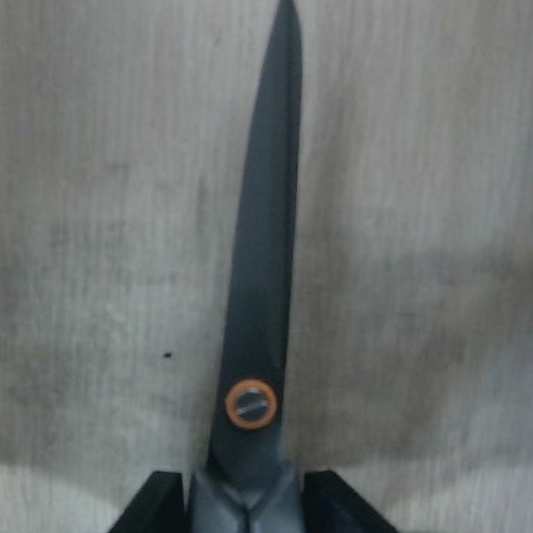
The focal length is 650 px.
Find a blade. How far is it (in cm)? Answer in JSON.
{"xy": [243, 458], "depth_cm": 13.8}
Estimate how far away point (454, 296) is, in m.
0.15
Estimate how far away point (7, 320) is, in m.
0.15
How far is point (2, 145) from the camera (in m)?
0.14
